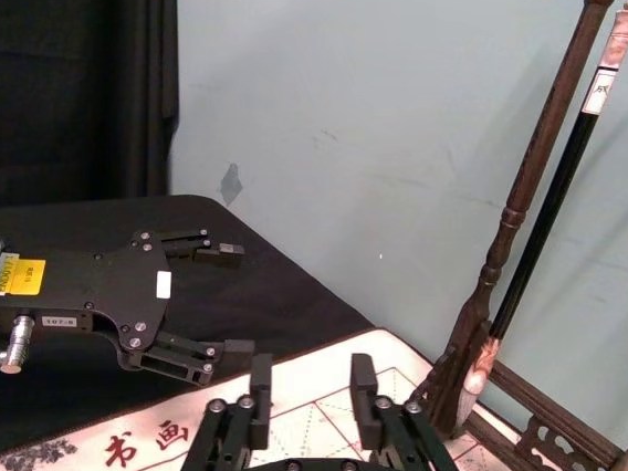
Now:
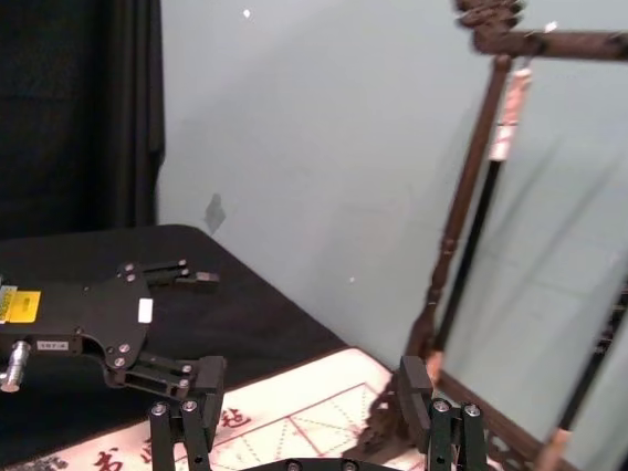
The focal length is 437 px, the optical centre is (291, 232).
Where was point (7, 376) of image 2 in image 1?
[7, 355]
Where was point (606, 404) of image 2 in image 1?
out of view
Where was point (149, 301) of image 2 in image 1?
[168, 274]
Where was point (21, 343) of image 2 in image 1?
[24, 318]
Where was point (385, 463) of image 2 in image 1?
hidden
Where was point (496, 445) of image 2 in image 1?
[561, 446]
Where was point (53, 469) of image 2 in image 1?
[61, 454]
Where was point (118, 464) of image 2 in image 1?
[132, 451]
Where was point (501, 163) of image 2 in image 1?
[595, 117]
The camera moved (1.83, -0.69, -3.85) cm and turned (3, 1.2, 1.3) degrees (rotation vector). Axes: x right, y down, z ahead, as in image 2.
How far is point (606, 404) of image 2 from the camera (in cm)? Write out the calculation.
In image 1: out of view, so can't triangulate
Depth by eye ≈ 32.3 cm
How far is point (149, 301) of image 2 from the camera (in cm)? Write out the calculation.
In image 1: (168, 274)
Lens distortion: small
With the camera's turn undone = (168, 274) rotated by (-3, -1.2, -1.3) degrees = (158, 300)
Shift in x = 158 − 149 = 9 px, too small to triangulate
Depth by eye ≈ 30.1 cm
